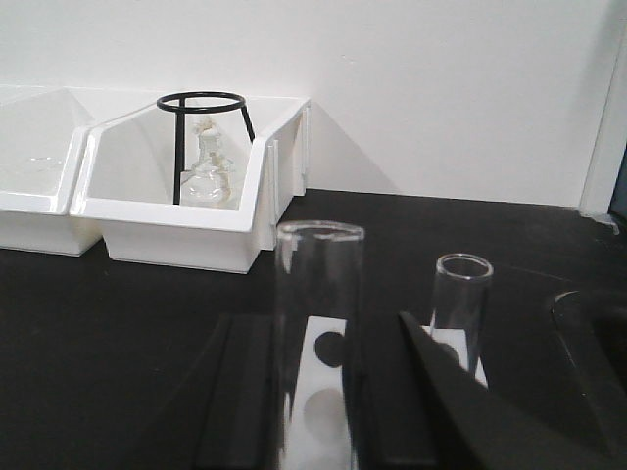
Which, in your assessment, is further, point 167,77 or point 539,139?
point 167,77

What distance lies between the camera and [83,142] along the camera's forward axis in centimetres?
41.7

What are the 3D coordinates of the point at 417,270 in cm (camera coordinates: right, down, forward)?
(9.2, 4.5, 42.5)

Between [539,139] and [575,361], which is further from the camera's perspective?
[539,139]

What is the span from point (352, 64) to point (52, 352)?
0.40m

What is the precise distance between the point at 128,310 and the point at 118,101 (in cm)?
32.6

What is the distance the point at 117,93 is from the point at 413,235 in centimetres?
39.4

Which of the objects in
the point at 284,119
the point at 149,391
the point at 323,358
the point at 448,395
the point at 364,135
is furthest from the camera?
the point at 364,135

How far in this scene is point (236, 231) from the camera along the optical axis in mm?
375

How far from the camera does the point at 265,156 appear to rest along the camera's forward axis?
398 mm

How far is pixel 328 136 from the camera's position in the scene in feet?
1.89

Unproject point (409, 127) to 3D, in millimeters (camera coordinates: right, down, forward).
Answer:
(110, -104, 555)

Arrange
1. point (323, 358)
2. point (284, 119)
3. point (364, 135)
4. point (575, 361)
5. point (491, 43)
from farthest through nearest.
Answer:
1. point (364, 135)
2. point (491, 43)
3. point (284, 119)
4. point (575, 361)
5. point (323, 358)

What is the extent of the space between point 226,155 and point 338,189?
0.549ft

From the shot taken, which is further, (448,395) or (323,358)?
(323,358)

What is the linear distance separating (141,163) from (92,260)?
109mm

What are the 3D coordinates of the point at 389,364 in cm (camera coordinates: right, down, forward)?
(1.4, 2.7, 9.2)

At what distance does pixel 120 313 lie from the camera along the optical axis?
0.37 m

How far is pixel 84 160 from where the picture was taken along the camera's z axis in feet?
1.35

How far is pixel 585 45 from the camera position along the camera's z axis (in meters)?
0.49

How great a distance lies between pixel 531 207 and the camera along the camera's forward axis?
55.4cm

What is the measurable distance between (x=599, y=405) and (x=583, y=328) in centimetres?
7.7

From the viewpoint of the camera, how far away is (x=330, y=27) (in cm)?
52.7
